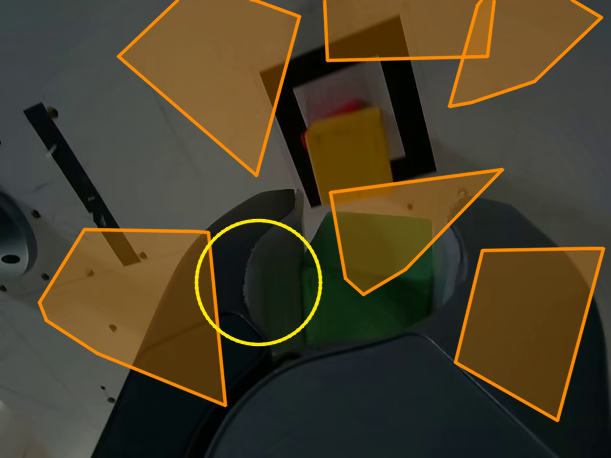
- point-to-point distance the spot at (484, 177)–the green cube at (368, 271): 20.6 centimetres
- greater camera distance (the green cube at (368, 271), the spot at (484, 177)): the spot at (484, 177)
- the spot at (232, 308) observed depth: 7.3 centimetres
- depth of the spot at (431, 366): 5.7 centimetres
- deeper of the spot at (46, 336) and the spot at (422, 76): the spot at (46, 336)
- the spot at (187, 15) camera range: 24.7 centimetres
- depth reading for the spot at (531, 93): 23.9 centimetres
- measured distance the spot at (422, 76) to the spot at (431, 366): 23.1 centimetres
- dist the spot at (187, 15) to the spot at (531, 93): 23.2 centimetres
